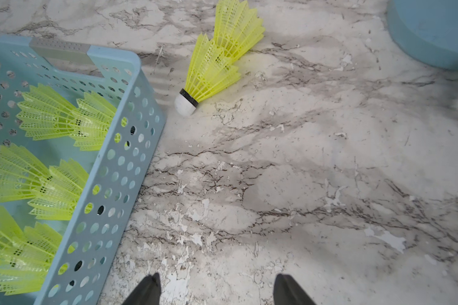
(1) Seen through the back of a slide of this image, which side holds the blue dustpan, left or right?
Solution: left
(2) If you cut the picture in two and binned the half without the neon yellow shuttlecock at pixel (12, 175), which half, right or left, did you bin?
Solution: right
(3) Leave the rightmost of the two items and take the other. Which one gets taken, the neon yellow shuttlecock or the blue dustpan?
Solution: the neon yellow shuttlecock
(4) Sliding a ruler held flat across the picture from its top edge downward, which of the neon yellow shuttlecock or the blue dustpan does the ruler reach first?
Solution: the blue dustpan
